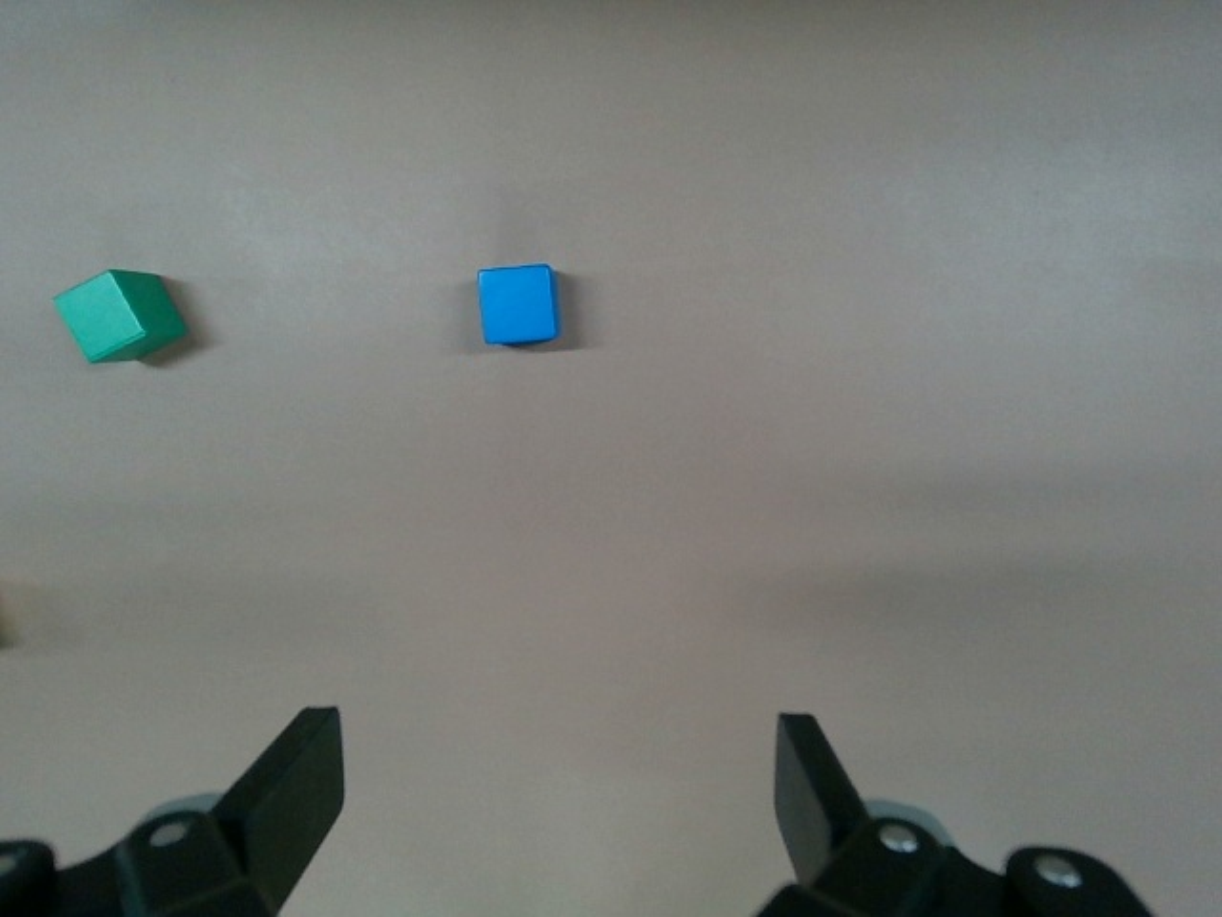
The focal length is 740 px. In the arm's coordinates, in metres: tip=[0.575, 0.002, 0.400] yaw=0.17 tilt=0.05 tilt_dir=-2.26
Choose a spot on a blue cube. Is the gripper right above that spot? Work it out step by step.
Blue cube: pixel (520, 306)
Spot straight below the gripper: (616, 462)
Gap right in the image ~ -0.062 m
Gap up in the image ~ 0.113 m
Image right, in the arm's axes = (cos(yaw), sin(yaw)) = (cos(0.17), sin(0.17)) = (0.986, 0.169)
Image up, in the arm's axes = (-sin(yaw), cos(yaw)) = (-0.169, 0.986)
Move = gap right * image right + gap up * image up = -0.062 * (0.986, 0.169) + 0.113 * (-0.169, 0.986) = (-0.080, 0.101) m
New position = tip + move = (0.575, 0.002) + (-0.080, 0.101) = (0.495, 0.103) m
Length of the move = sqrt((-0.080)**2 + 0.101**2) = 0.129 m
Lined up (within 0.02 m)? 0.129 >= 0.02, so no
